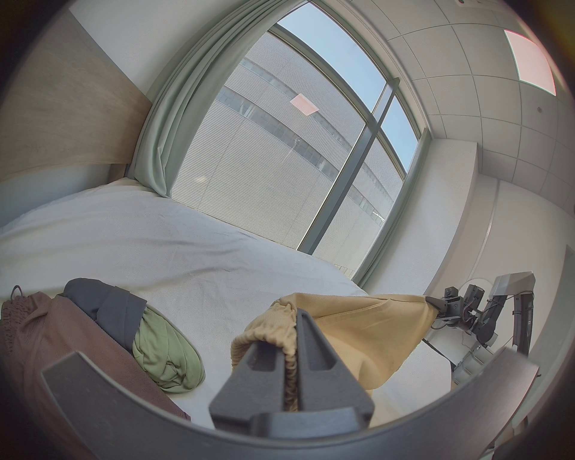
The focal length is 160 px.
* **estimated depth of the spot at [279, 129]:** 1.11 metres
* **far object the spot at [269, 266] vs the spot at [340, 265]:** the spot at [340, 265]
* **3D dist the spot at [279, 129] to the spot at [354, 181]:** 0.93 metres
